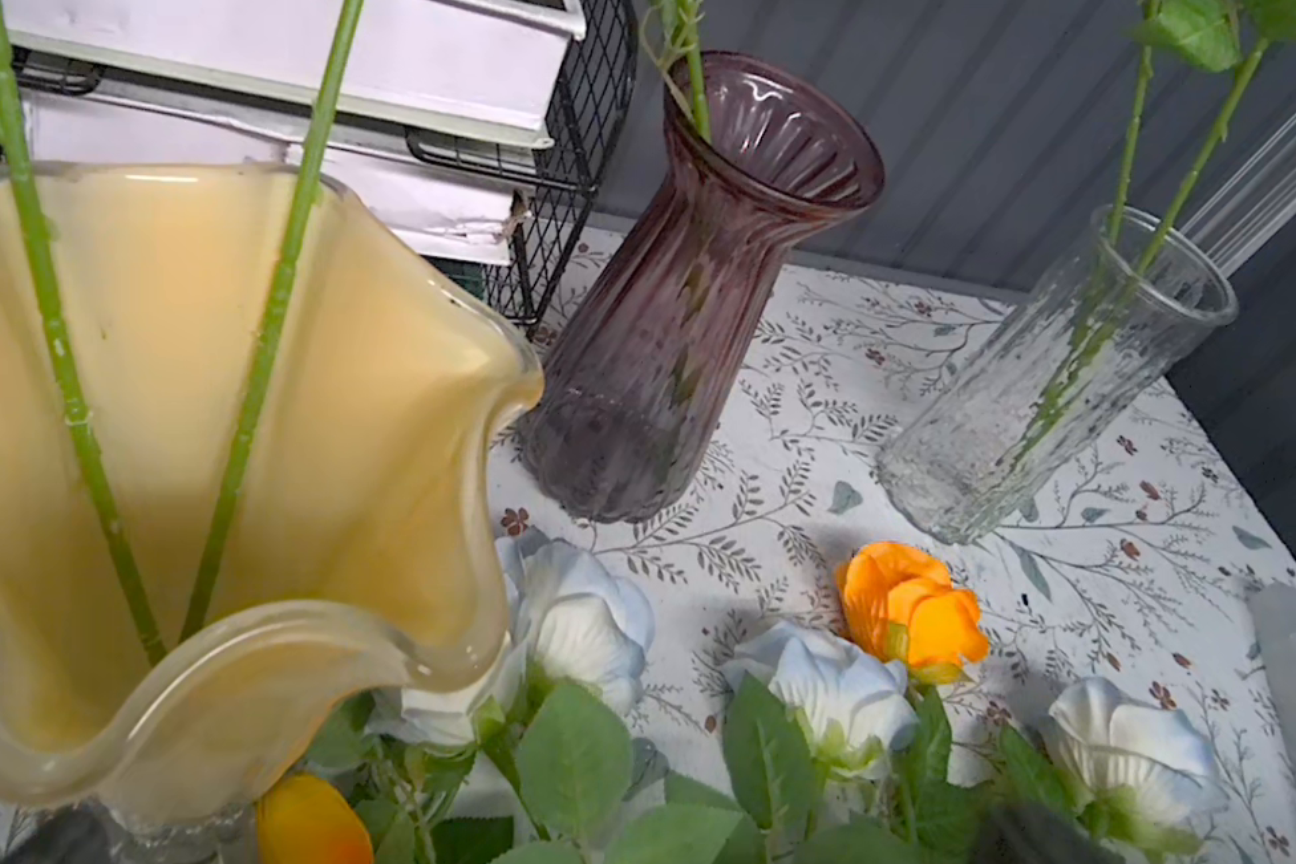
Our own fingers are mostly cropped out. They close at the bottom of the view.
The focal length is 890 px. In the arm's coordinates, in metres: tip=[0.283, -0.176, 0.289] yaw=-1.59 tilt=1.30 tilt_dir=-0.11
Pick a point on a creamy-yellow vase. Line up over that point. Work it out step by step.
Creamy-yellow vase: at (367, 446)
Going straight down, the gripper lands: below the image
Error right in the image: about -0.019 m
Error up in the image: about 0.124 m
Image right, in the arm's axes = (cos(yaw), sin(yaw)) = (cos(-1.59), sin(-1.59)) = (-0.019, -1.000)
Image up, in the arm's axes = (-sin(yaw), cos(yaw)) = (1.000, -0.019)
Move = error right * image right + error up * image up = -0.019 * (-0.019, -1.000) + 0.124 * (1.000, -0.019) = (0.124, 0.017) m
New position = tip + move = (0.283, -0.176) + (0.124, 0.017) = (0.407, -0.159) m
Distance to move = sqrt(0.124^2 + 0.017^2) = 0.125 m
Lined up before the move (within 0.02 m)? 0.125 >= 0.02, so no
